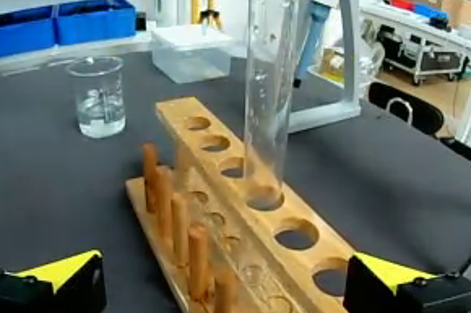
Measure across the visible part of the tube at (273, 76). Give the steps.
True span ~ 2.0 cm
Edge pixels: (247, 75), (292, 77)
Span in the image = sqrt((292 - 247)**2 + (77 - 75)**2) = 45 px
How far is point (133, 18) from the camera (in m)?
1.636
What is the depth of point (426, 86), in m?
2.928
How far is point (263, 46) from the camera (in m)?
0.140
